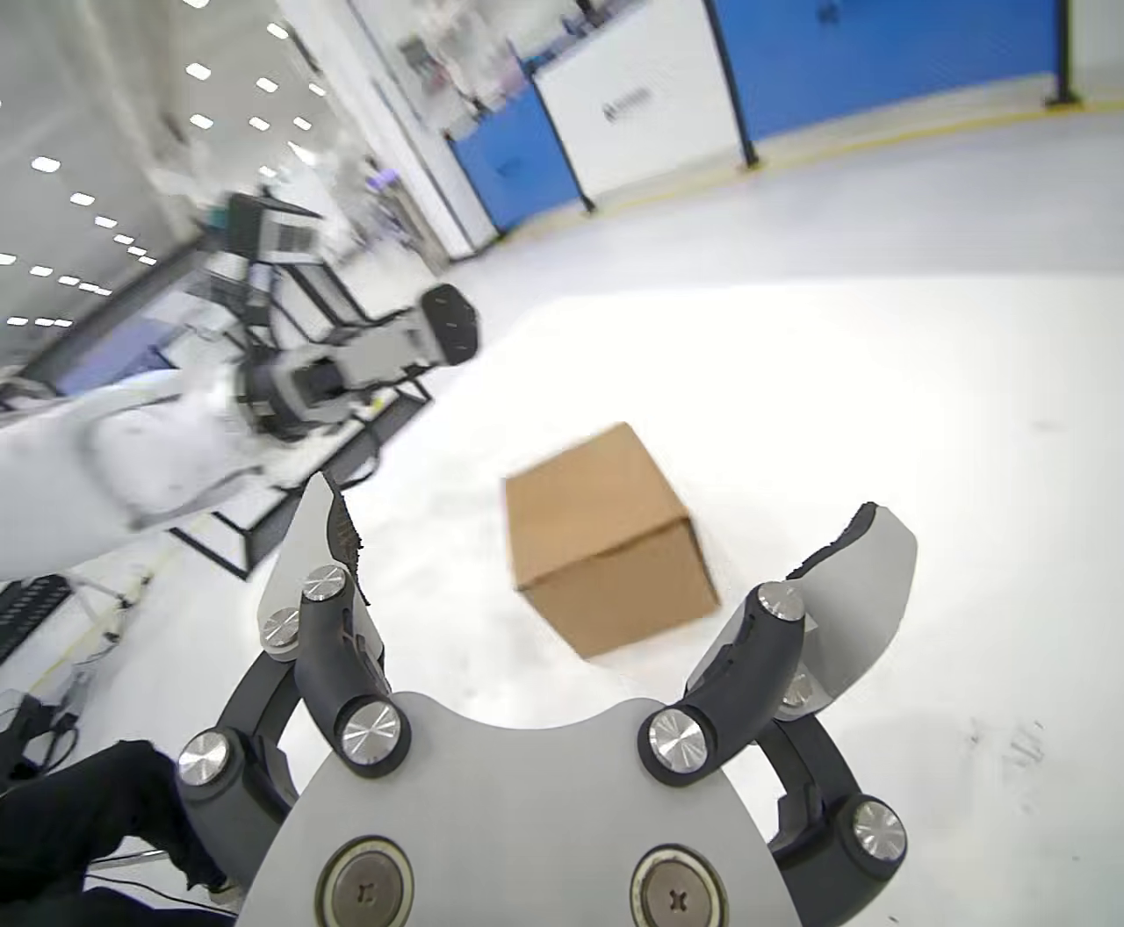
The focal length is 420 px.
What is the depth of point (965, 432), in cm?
20.9
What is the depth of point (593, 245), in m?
2.865
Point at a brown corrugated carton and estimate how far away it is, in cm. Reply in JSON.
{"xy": [607, 558], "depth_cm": 18.4}
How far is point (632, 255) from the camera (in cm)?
234.4
